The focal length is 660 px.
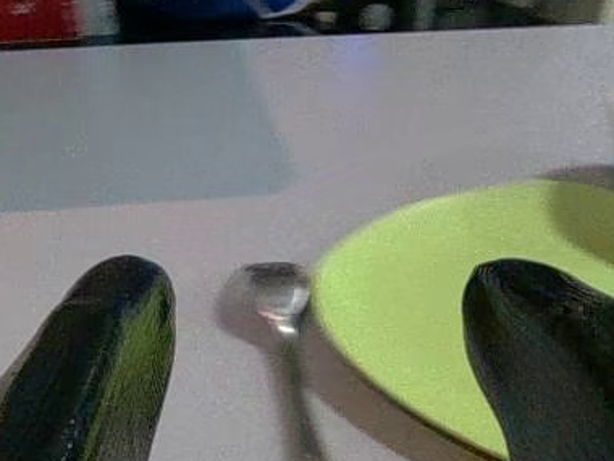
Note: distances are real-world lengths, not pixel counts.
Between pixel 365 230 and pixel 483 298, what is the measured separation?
252 mm

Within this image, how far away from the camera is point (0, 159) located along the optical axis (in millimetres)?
462

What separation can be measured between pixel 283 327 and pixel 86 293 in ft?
0.692

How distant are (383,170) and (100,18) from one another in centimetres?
49.8

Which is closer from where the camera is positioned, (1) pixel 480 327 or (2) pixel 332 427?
(1) pixel 480 327

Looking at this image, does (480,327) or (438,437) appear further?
(438,437)

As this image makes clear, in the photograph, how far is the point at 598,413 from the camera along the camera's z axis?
69mm

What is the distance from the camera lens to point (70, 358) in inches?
2.66

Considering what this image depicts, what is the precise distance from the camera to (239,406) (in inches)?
10.17

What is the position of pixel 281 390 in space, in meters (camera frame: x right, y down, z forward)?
(-0.010, 0.065, 0.267)

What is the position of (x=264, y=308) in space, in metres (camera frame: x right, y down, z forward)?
(-0.019, 0.035, 0.292)

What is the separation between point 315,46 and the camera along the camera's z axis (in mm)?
750

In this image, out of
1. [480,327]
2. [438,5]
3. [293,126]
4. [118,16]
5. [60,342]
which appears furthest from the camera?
[438,5]

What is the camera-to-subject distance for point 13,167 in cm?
44.9

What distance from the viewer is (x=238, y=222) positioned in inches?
15.21

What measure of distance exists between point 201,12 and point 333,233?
1.879ft

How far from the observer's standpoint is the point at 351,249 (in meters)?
0.335

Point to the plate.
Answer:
(406, 293)
